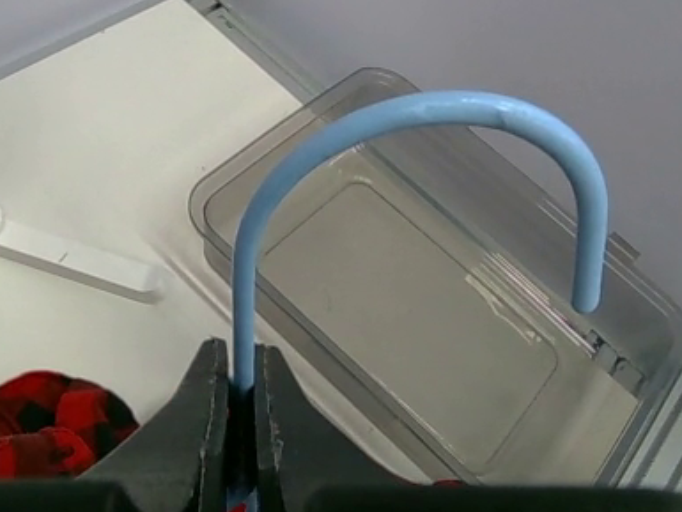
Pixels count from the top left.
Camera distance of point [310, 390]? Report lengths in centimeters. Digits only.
62.6
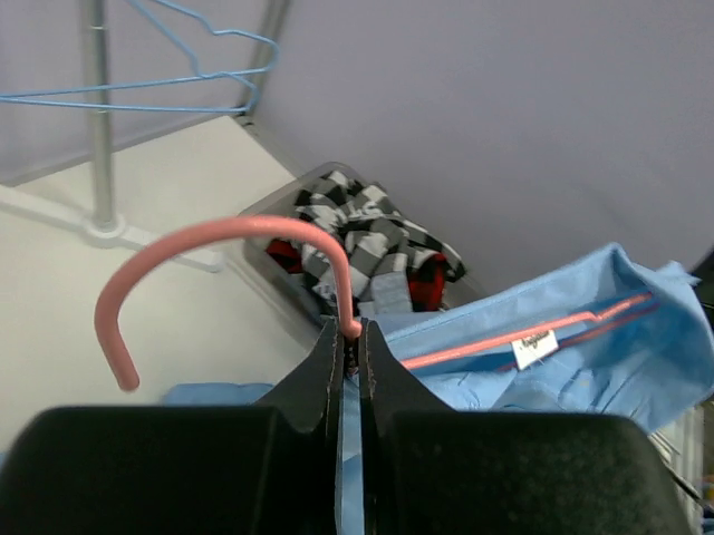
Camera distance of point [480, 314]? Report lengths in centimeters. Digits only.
20.2
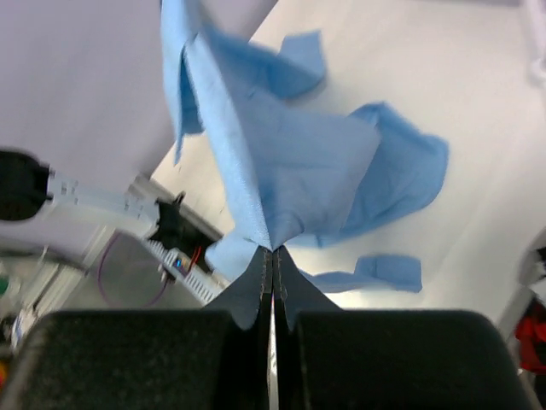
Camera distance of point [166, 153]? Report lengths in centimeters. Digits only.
97.9
